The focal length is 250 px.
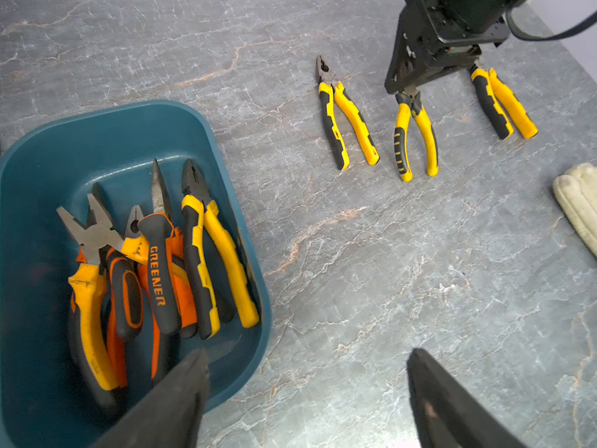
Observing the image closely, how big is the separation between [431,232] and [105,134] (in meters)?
0.354

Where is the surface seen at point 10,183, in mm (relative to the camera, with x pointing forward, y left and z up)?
(198, 223, 29)

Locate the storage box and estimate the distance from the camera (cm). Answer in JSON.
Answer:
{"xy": [19, 271], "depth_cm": 18.3}

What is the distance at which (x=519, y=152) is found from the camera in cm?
34.9

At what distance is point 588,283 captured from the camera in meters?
0.285

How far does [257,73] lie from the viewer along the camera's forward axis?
35.4cm

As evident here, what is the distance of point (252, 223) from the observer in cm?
27.2

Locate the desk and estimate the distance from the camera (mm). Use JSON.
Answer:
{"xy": [367, 271], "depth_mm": 265}

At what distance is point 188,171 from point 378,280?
0.738 feet

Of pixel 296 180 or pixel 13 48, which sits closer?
pixel 296 180

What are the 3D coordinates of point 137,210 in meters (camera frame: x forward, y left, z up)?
(0.246, 0.155, 0.013)

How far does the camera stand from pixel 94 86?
319mm

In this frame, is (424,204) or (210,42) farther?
(210,42)

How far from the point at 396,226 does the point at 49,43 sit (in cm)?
50.0

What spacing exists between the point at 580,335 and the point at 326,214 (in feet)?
0.969

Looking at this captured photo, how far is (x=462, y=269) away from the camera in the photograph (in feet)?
0.907

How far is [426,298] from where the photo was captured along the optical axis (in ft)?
0.857

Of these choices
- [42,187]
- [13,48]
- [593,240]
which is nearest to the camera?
[42,187]

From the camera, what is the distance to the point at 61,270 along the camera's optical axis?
0.714 feet
